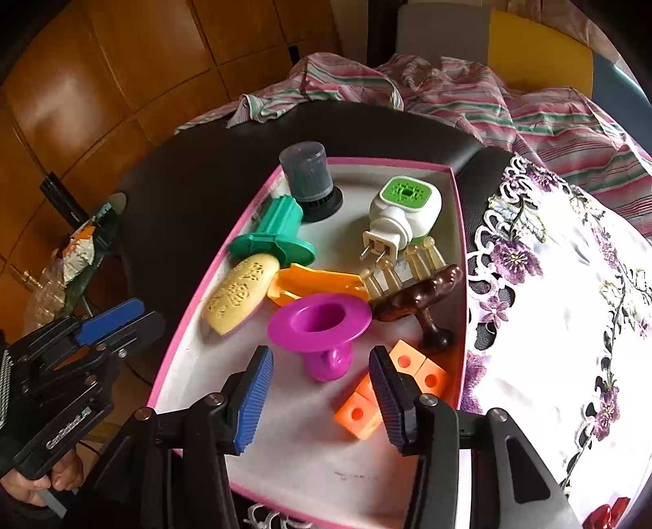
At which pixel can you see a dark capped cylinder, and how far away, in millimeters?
(307, 175), 205 millimeters

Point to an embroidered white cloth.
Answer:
[550,304]

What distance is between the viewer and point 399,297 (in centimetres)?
12.5

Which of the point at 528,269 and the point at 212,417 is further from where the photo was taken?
the point at 528,269

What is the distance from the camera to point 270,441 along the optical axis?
0.460 feet

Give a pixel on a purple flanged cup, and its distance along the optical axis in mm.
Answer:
(322, 320), 149 mm

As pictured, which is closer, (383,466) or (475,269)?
(383,466)

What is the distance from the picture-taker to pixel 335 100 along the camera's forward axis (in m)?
0.471

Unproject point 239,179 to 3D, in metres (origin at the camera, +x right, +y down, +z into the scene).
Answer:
(-0.120, -0.155, 0.335)

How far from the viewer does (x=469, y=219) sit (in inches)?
8.22

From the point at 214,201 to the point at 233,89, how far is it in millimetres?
879

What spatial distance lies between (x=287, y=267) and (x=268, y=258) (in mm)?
18

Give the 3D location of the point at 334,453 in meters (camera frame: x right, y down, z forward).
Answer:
(0.009, 0.105, 0.130)

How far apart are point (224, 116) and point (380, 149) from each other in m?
0.565

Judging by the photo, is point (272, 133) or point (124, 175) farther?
point (124, 175)

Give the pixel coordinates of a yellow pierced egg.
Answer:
(241, 296)

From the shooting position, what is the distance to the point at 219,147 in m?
0.442

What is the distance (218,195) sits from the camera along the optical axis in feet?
1.064

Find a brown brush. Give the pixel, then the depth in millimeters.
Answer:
(419, 296), 119 millimeters

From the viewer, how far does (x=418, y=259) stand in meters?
0.130

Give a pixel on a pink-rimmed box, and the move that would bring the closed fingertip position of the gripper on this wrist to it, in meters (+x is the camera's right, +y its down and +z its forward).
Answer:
(199, 295), offset (-0.098, -0.027, 0.055)

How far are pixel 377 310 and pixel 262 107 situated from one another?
0.569m

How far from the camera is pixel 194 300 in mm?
180
